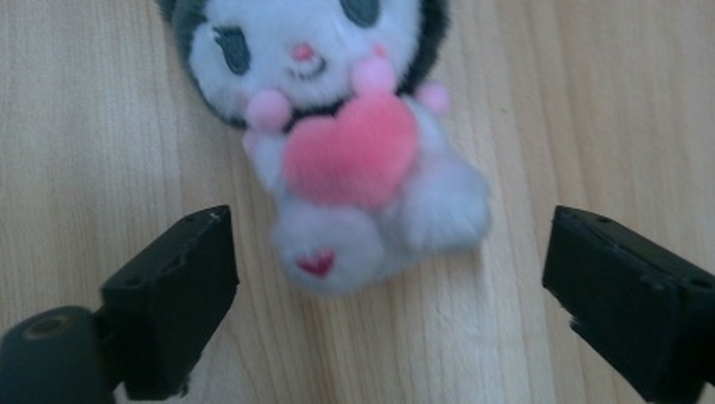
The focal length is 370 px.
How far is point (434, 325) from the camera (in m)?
0.13
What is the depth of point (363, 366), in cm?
12.5
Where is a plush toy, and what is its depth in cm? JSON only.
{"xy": [309, 68], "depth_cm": 8.4}
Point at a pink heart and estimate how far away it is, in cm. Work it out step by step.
Position in the image: (351, 152)
Endpoints: (285, 151), (415, 151)
Span in the image = 415 - 285 = 130 px
Real span ≈ 2.9 cm
Depth = focal length × real span / span in the image = 370 × 2.9 / 130 = 8.3 cm
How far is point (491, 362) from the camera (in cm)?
12.7
